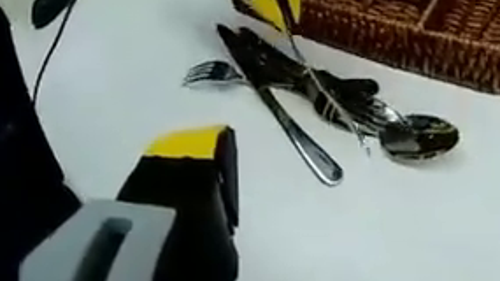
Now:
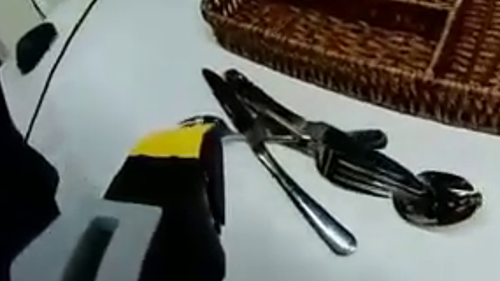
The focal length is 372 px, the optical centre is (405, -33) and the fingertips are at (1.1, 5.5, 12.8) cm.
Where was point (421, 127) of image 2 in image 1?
[411, 80]
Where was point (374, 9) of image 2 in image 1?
out of view
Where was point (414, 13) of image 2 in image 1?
out of view
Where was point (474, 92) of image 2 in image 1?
[457, 42]
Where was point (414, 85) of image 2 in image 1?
[406, 37]
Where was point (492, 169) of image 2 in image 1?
[472, 117]
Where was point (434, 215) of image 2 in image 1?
[416, 146]
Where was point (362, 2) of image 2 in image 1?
out of view
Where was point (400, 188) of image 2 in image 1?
[387, 127]
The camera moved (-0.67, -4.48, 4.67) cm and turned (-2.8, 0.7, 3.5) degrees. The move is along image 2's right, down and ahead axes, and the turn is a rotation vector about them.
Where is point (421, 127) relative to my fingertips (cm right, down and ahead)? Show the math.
Same point in image 1: (411, 80)
Lens distortion: too large to triangulate
Depth by eye ≈ 27.9 cm
Right of the camera ≈ 1.3 cm
Down from the camera ≈ 12.9 cm
Offset = (right, down, depth) − fingertips = (1.3, 12.9, 27.9) − (1.1, 5.5, 12.8) = (0.2, 7.4, 15.1) cm
Would closing now pinch that exact spot? no
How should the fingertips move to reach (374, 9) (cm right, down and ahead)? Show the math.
Same point in image 1: out of view, so can't triangulate
Depth by eye ≈ 35.9 cm
Right of the camera = (x − centre x) × depth / focal length = (374 − 405) × 35.9 / 372 = -3.0 cm
Down from the camera = (y − centre y) × depth / focal length = (9 − (-33)) × 35.9 / 372 = 4.1 cm
Offset = (right, down, depth) − fingertips = (-3.0, 4.1, 35.9) − (1.1, 5.5, 12.8) = (-4.1, -1.4, 23.1) cm
Would closing now pinch that exact spot? no
